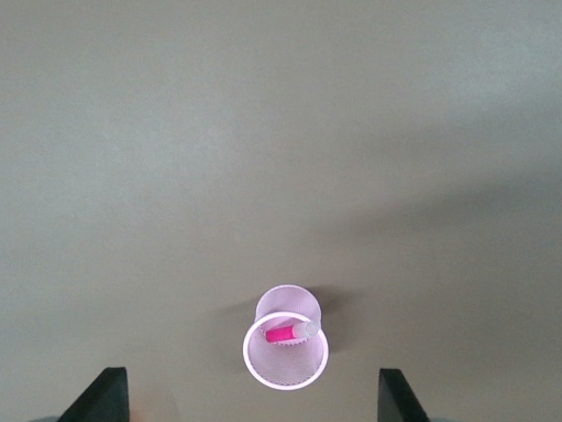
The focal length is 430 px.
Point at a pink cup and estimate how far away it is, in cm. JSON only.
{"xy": [286, 366], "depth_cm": 50.4}
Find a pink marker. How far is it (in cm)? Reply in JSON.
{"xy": [298, 331], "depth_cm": 44.8}
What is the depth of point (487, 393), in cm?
55.6
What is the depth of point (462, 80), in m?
0.483
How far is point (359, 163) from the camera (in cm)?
50.8
